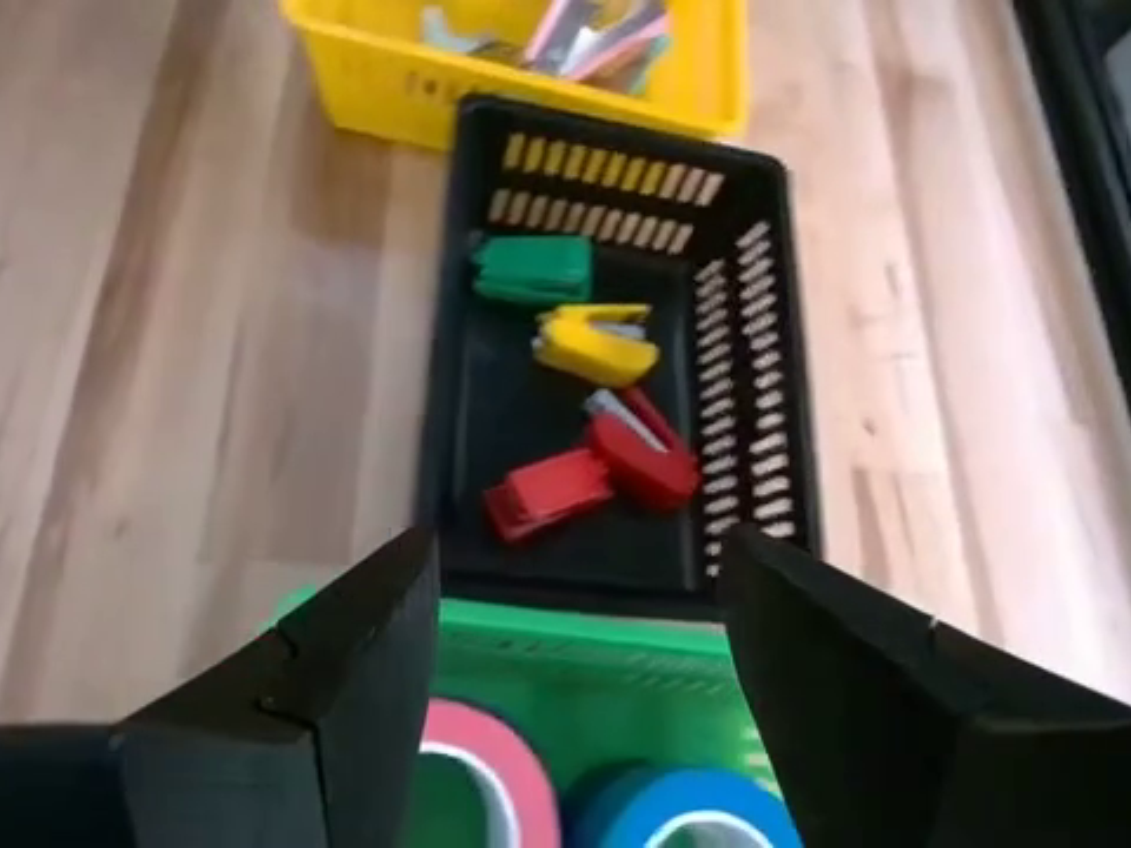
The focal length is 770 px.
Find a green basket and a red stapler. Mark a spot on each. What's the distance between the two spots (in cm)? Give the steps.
Green basket: at (616, 691), depth: about 23.2 cm
Red stapler: at (637, 446), depth: about 24.4 cm
Offset across the image: about 7.5 cm
Depth offset = 24.4 - 23.2 = 1.2 cm
Distance = sqrt(offset across the image^2 + depth offset^2) = sqrt(7.5^2 + 1.2^2) = 7.6 cm
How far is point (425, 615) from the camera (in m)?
0.09
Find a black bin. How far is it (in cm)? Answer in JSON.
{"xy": [675, 201], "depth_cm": 26.6}
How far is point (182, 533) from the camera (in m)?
0.22
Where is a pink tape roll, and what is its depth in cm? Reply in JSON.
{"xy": [465, 738], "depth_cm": 17.2}
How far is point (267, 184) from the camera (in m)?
0.27
